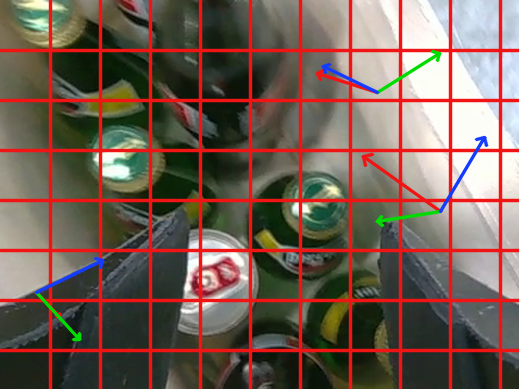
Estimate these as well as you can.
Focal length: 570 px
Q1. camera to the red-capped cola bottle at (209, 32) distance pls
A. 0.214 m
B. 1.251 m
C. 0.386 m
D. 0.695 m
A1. A

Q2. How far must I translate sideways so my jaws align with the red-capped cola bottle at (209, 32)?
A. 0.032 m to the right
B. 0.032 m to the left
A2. B

